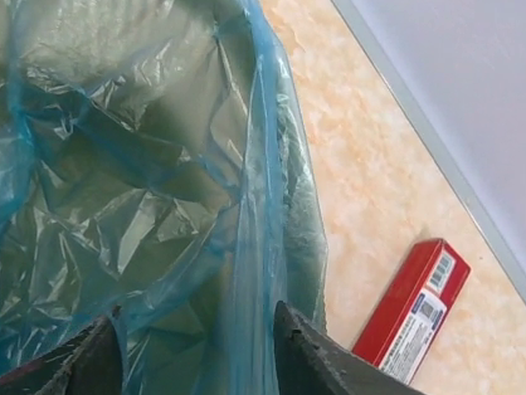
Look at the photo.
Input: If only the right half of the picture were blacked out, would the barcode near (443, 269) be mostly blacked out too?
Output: yes
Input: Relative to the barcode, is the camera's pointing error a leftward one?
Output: yes
